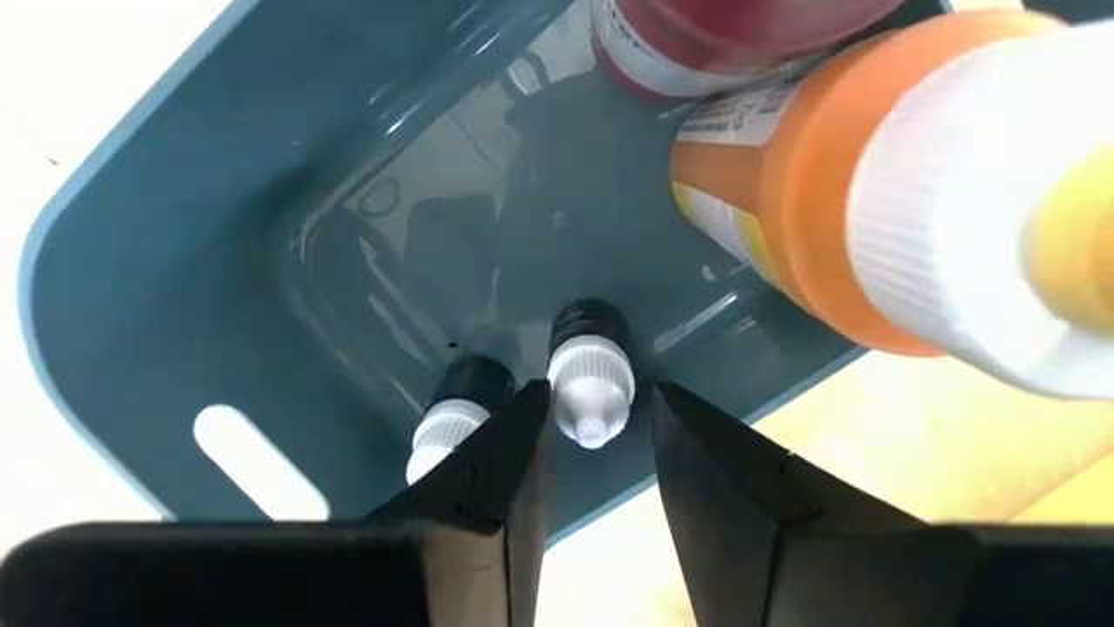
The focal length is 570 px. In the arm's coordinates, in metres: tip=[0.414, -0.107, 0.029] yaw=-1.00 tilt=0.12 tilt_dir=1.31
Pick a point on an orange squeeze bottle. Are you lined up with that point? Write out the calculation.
Orange squeeze bottle: at (871, 194)
Spot straight below the gripper: (610, 406)
Gap right in the image ≈ 0.021 m
Gap up in the image ≈ 0.044 m
Image right, in the arm's axes = (cos(yaw), sin(yaw)) = (cos(-1.00), sin(-1.00)) = (0.540, -0.841)
Image up, in the arm's axes = (-sin(yaw), cos(yaw)) = (0.841, 0.540)
Move = gap right × image right + gap up × image up = 0.021 × (0.540, -0.841) + 0.044 × (0.841, 0.540) = (0.048, 0.006) m
New position = tip + move = (0.414, -0.107) + (0.048, 0.006) = (0.462, -0.101) m
Length of the move = √(0.048² + 0.006²) = 0.048 m
Lined up (within 0.02 m)? 0.048 ≥ 0.02, so no
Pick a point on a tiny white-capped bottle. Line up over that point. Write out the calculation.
Tiny white-capped bottle: at (590, 373)
Spot straight below the gripper: (610, 406)
Gap right in the image ≈ -0.004 m
Gap up in the image ≈ 0.006 m
Image right, in the arm's axes = (cos(yaw), sin(yaw)) = (cos(-1.00), sin(-1.00)) = (0.540, -0.841)
Image up, in the arm's axes = (-sin(yaw), cos(yaw)) = (0.841, 0.540)
Move = gap right × image right + gap up × image up = -0.004 × (0.540, -0.841) + 0.006 × (0.841, 0.540) = (0.003, 0.007) m
New position = tip + move = (0.414, -0.107) + (0.003, 0.007) = (0.417, -0.100) m
Length of the move = √(0.003² + 0.007²) = 0.008 m
Lined up to begin with (within 0.02 m)? 0.008 < 0.02, so yes
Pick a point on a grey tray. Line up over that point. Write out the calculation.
Grey tray: at (263, 229)
Spot straight below the gripper: (610, 406)
Gap right in the image ≈ -0.081 m
Gap up in the image ≈ 0.029 m
Image right, in the arm's axes = (cos(yaw), sin(yaw)) = (cos(-1.00), sin(-1.00)) = (0.540, -0.841)
Image up, in the arm's axes = (-sin(yaw), cos(yaw)) = (0.841, 0.540)
Move = gap right × image right + gap up × image up = -0.081 × (0.540, -0.841) + 0.029 × (0.841, 0.540) = (-0.019, 0.084) m
New position = tip + move = (0.414, -0.107) + (-0.019, 0.084) = (0.395, -0.023) m
Length of the move = √((-0.019)² + 0.084²) = 0.086 m
Lined up to begin with (within 0.02 m)? 0.086 ≥ 0.02, so no
